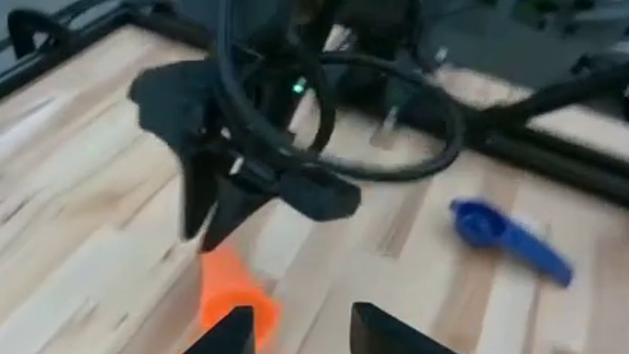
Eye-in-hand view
If the robot shifts sideways to the camera's right, does it go toward or away from the blue handle? toward
To slip past the blue handle without contact, should the gripper travel along the left or right part of the frame? left
